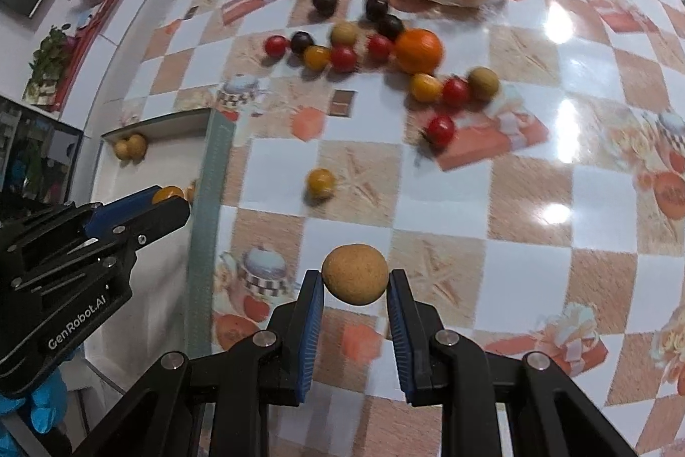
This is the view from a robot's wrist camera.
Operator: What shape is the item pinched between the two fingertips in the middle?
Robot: round, like a ball
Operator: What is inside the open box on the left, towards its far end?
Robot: two small round brown fruits
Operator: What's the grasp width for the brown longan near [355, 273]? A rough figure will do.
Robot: ~1 inch.
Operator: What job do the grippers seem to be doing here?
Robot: sorting small fruits into a box
